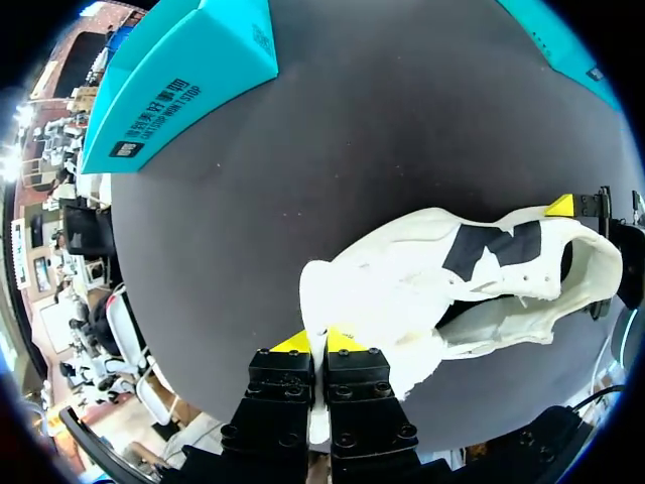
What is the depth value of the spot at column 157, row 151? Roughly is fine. 26cm
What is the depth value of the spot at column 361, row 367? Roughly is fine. 8cm
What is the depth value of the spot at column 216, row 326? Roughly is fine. 29cm
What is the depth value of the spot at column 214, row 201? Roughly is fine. 24cm
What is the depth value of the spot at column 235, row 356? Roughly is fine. 29cm
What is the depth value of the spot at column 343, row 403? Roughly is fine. 6cm
